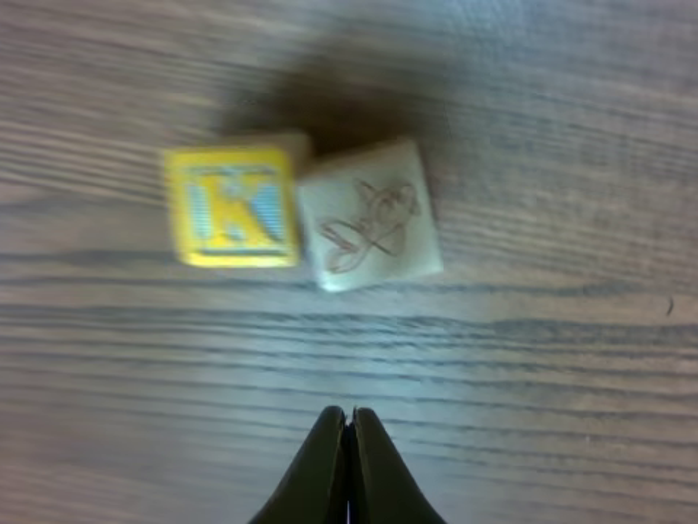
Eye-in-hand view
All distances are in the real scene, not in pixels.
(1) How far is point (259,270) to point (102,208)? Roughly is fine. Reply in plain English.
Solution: Around 55 millimetres.
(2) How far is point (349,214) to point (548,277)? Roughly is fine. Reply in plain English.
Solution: Around 71 millimetres.
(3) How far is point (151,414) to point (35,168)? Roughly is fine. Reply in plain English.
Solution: Around 98 millimetres.
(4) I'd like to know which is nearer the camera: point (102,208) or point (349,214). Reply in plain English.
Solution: Looks like point (349,214).
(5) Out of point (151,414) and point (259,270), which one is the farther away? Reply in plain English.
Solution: Point (151,414) is more distant.
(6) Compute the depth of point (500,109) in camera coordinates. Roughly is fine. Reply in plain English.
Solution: Close to 129 millimetres.
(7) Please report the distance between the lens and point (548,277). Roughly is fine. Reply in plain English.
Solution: It's about 145 millimetres away.
